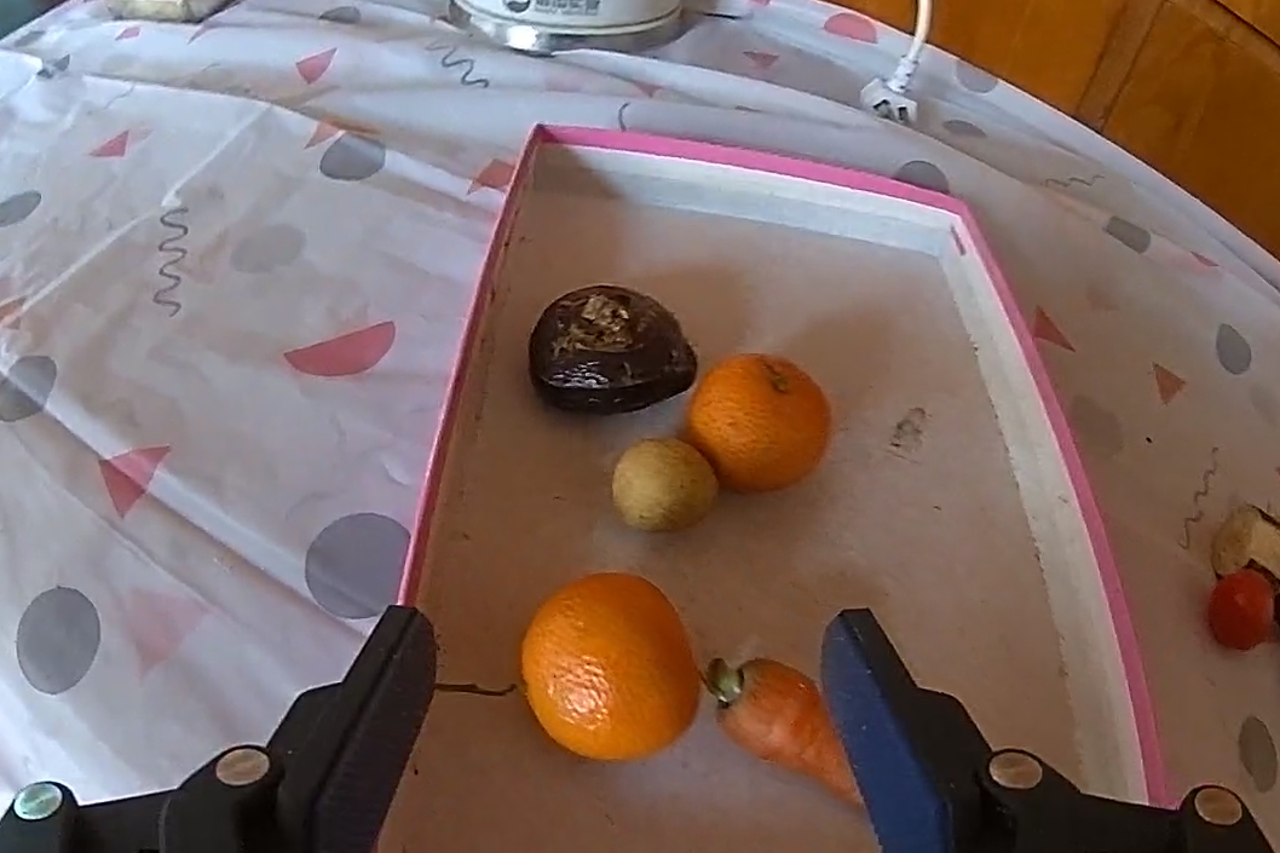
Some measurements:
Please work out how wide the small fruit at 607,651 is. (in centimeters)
3.5 centimeters or so.

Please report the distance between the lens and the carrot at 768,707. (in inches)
6.1 inches from the camera.

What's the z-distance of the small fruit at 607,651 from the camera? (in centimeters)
Maybe 14.0 centimeters.

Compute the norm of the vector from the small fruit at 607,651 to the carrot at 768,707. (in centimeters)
approx 4.2 centimeters

